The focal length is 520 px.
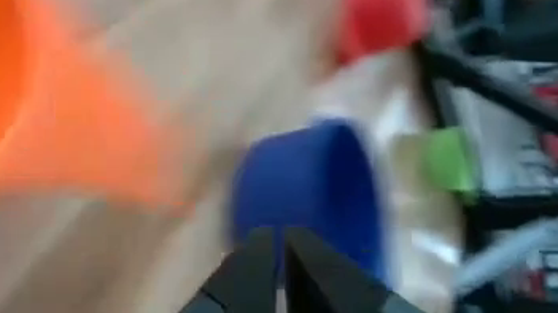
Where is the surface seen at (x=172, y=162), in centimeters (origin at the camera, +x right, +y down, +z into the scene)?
(-4.7, 0.3, 22.3)

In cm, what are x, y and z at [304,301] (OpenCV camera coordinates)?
(0.4, 2.4, 8.6)

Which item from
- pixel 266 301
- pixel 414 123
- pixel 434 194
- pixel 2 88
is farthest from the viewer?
pixel 434 194

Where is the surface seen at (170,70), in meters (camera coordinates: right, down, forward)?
(-0.049, -0.038, 0.229)

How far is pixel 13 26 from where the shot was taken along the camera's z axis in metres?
0.16

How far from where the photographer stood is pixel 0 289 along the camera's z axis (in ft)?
0.49

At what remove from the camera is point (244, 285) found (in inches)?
2.98

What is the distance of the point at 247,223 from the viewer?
241 mm

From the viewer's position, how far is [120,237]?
0.19 metres

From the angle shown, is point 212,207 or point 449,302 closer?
point 212,207

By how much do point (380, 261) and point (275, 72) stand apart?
124mm

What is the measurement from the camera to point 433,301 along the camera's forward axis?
1.741 ft

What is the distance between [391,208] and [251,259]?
0.38 m

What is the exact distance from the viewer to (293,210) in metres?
0.23

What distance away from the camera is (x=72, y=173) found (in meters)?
0.18

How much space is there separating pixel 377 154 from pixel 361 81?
0.207 ft

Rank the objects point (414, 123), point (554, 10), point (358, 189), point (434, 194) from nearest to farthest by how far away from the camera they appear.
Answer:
point (554, 10) → point (358, 189) → point (414, 123) → point (434, 194)

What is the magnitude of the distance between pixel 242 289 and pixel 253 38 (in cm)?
23.4

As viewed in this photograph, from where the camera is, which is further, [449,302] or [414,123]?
[449,302]

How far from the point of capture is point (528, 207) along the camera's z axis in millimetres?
633

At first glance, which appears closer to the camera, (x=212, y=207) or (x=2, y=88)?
(x=2, y=88)

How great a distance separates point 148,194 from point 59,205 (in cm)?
4.3

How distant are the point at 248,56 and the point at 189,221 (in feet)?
0.34
